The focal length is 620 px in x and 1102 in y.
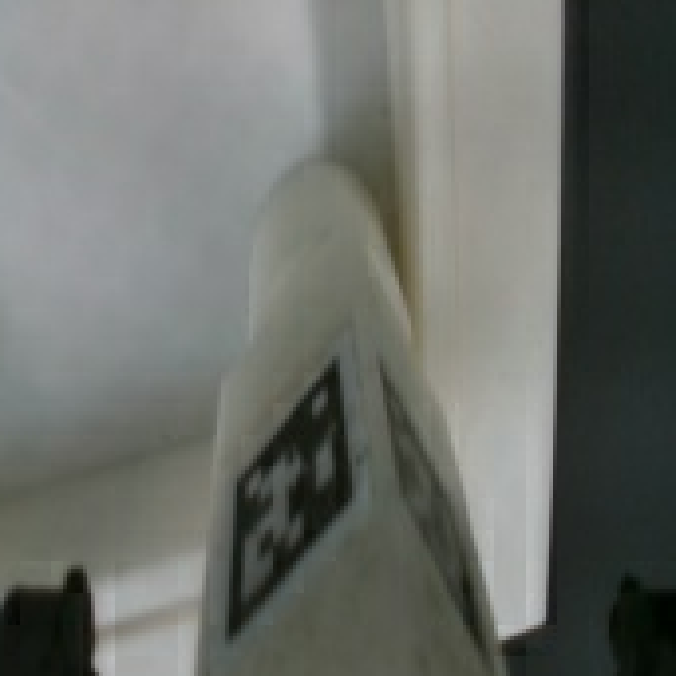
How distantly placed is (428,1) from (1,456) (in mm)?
114

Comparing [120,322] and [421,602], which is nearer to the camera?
[421,602]

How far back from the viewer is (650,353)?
16.9 centimetres

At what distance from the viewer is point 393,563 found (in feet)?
0.217

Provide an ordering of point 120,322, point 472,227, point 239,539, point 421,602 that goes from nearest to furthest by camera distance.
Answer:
point 421,602, point 239,539, point 472,227, point 120,322

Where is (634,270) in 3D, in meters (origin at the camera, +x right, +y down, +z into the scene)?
(0.075, -0.010, 0.162)

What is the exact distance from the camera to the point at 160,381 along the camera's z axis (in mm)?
147

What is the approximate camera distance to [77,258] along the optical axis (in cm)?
13.7

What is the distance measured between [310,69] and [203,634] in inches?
3.00

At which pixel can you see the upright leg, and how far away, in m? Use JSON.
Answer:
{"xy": [330, 460], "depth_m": 0.081}

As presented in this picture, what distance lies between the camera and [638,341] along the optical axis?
167 millimetres

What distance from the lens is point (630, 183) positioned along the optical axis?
0.155m

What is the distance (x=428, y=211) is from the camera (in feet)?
0.387

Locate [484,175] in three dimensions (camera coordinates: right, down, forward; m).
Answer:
(0.027, -0.017, 0.117)

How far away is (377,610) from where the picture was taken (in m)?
0.064

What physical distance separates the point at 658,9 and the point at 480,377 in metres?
0.066

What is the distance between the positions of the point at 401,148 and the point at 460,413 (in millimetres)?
33

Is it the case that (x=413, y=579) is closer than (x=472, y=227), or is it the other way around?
(x=413, y=579)
